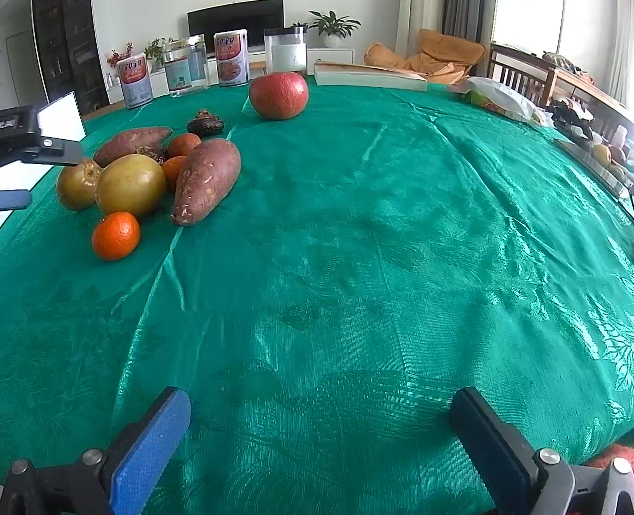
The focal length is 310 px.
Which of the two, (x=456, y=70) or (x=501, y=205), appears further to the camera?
(x=456, y=70)

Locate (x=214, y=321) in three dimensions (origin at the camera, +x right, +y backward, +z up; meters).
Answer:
(-0.047, -0.133, -0.028)

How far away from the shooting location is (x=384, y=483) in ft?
0.270

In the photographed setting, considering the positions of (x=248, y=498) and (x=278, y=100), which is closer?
(x=248, y=498)

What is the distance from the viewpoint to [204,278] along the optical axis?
0.501 ft

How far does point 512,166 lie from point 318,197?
0.740 ft

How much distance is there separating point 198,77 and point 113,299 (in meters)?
0.556

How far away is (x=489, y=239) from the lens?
0.176 metres

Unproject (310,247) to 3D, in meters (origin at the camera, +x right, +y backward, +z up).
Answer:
(-0.003, -0.168, 0.006)

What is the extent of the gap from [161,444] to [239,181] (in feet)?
0.627

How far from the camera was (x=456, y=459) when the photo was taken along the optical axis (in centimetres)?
8.6

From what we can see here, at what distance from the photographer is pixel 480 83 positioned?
17.41 inches

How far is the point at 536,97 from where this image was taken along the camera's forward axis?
140.8 cm

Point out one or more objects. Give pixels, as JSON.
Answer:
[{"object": "bench", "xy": [516, 69]}]

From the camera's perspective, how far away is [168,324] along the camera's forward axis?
132 mm

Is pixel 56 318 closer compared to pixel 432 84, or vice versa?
pixel 56 318

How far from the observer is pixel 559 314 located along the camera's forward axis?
0.435ft

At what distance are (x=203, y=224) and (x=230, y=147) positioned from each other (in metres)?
0.060
